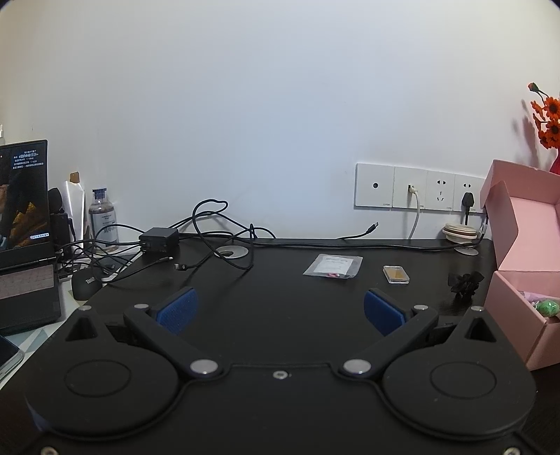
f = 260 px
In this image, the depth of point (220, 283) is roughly 0.337 m.
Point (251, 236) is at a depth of 0.522 m.
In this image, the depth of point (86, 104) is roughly 0.467 m.
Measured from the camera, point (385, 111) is 0.486 m away.
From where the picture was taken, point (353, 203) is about 0.534 m away.
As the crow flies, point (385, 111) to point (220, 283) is 0.467 m.
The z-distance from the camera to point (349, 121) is 0.494 m.
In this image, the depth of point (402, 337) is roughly 0.068 m.
